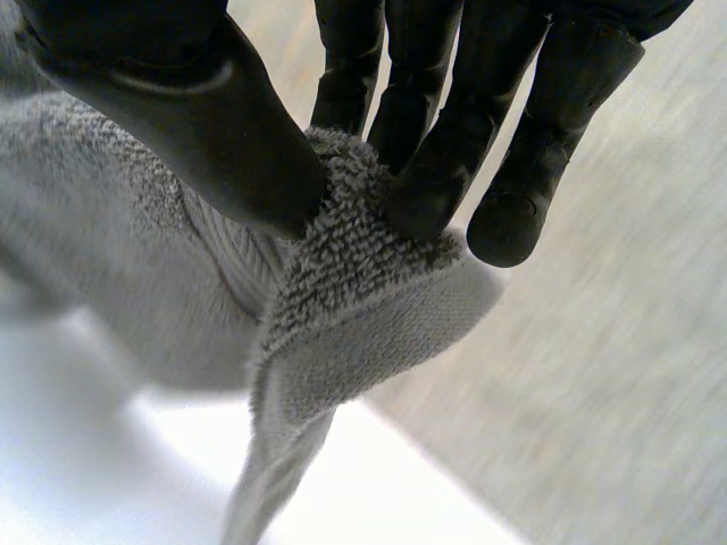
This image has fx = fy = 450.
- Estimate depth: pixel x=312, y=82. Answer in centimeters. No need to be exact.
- 80 centimeters
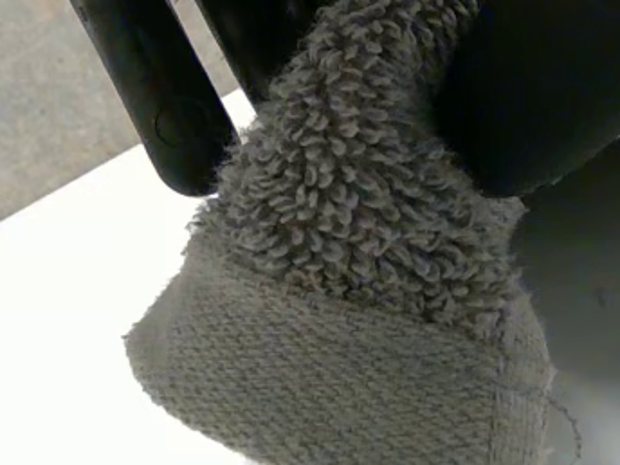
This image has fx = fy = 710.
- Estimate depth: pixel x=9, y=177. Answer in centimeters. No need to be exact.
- 68 centimeters
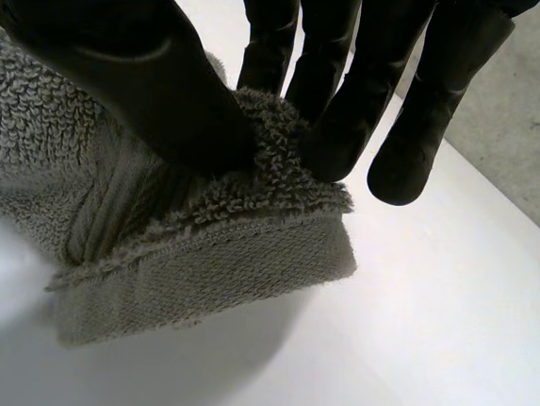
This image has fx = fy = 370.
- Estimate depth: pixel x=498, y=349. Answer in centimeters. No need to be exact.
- 31 centimeters
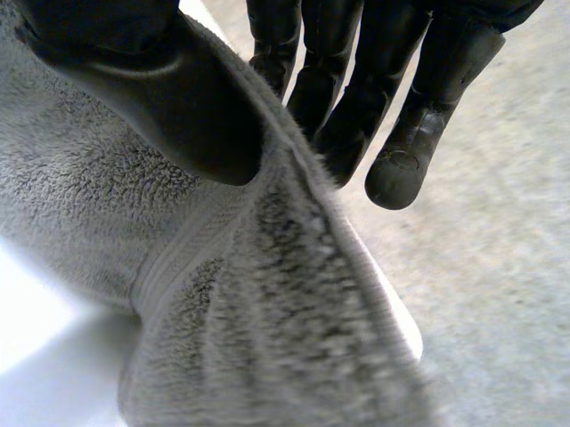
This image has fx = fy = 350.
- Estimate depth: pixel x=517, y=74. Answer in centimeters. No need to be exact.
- 58 centimeters
